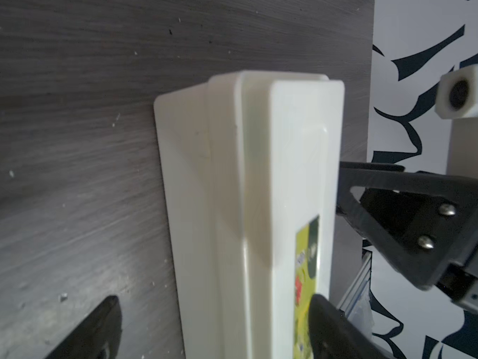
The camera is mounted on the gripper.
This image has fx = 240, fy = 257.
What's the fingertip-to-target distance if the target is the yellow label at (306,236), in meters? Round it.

approximately 0.07 m

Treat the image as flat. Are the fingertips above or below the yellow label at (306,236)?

below

